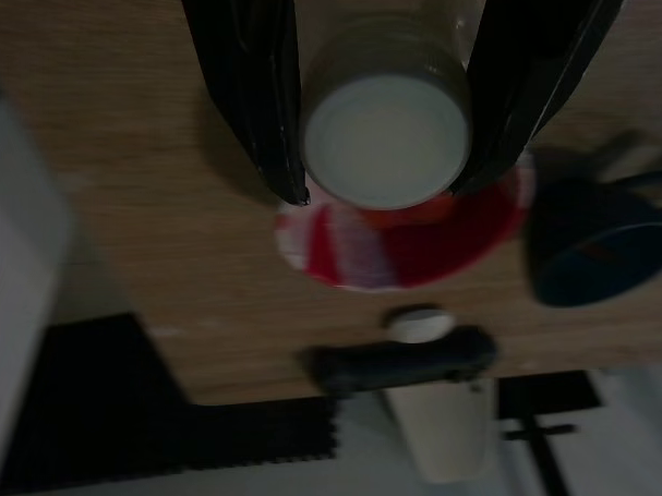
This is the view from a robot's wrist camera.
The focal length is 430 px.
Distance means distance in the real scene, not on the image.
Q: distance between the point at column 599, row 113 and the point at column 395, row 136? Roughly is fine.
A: 10 in
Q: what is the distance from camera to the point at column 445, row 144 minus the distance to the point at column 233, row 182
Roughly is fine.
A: -8 in
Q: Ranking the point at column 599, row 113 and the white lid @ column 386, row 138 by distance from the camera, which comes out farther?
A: the point at column 599, row 113
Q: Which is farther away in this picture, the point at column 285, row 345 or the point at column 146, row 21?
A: the point at column 285, row 345
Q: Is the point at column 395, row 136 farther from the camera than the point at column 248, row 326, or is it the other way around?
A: the point at column 248, row 326
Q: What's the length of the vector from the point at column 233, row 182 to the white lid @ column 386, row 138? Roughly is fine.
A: 9 in
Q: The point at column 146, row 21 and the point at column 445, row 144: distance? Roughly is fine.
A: 8 in
